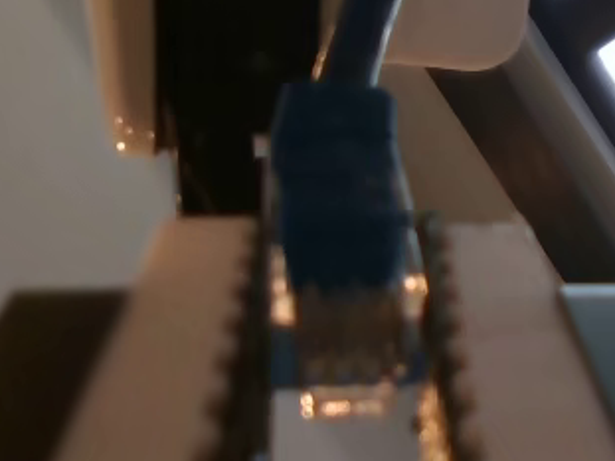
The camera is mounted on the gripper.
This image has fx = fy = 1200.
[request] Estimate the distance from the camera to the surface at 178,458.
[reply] 8.3 cm from the camera.
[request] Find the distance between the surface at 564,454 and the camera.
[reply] 8.4 cm, roughly.
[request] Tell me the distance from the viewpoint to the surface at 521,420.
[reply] Roughly 8.8 cm.
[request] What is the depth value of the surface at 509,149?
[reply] 230.7 cm from the camera.
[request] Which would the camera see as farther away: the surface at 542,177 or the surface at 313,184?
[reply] The farther one is the surface at 542,177.
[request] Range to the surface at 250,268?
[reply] 11.2 cm or so.
